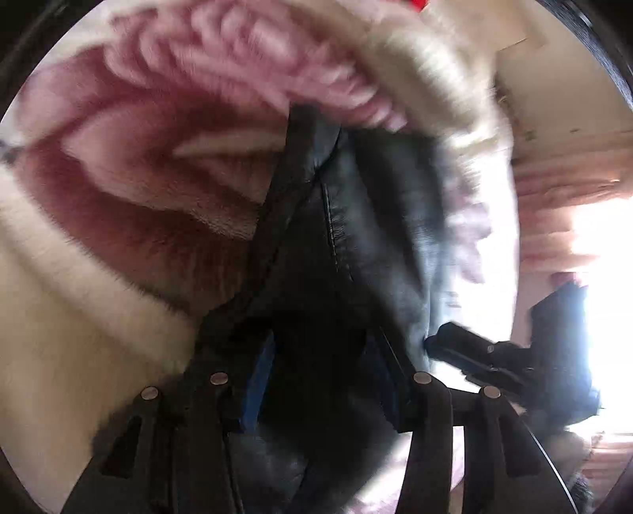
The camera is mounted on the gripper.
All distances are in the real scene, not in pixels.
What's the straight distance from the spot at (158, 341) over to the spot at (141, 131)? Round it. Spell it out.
Thirteen centimetres

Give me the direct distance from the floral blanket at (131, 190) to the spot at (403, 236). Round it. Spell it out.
Seventeen centimetres

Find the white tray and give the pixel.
Can't see any white tray

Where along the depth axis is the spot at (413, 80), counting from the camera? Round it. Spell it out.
Eighteen centimetres

